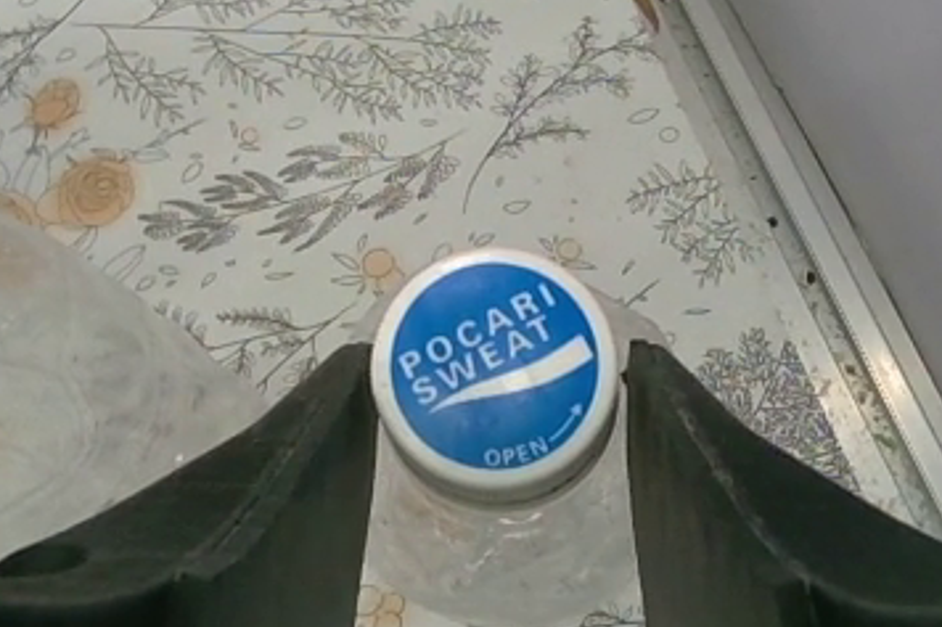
**Q: how far are the fingertips from the white bottle cap @ column 496, row 345? I need it in cm. Roughly is fine. Say it as you would aloud.**
Three centimetres.

